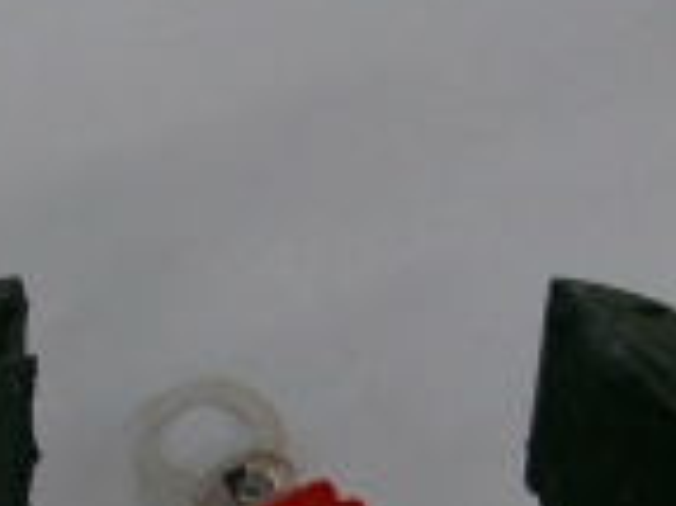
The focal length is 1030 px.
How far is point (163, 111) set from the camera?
172mm

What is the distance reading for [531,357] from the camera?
0.171m

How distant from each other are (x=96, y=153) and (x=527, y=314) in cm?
7.5

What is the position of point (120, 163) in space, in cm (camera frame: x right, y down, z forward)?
(-3.5, -1.4, 16.5)

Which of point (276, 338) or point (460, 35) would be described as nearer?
point (276, 338)

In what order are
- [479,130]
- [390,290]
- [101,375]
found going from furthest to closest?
[479,130] > [390,290] > [101,375]

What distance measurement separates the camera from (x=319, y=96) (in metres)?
0.183

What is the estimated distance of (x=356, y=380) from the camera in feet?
0.521

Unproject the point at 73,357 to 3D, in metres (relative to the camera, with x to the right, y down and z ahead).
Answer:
(-0.039, 0.015, 0.146)

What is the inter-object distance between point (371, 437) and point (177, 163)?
0.178 feet

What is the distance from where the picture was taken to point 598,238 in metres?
0.187

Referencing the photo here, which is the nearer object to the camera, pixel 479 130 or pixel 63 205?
pixel 63 205

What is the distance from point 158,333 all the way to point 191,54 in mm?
53

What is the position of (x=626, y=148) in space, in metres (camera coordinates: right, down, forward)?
(0.052, -0.019, 0.199)

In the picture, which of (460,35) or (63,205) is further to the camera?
(460,35)

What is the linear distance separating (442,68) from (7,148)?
8.1cm

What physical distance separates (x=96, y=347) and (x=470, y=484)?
0.197ft

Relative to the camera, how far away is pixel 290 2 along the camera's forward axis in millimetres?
192

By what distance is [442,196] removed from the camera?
7.13 inches

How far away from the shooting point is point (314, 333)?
0.526 feet

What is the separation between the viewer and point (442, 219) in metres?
0.179

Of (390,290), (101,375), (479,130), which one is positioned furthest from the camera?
(479,130)

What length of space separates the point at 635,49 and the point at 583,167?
3.3 cm
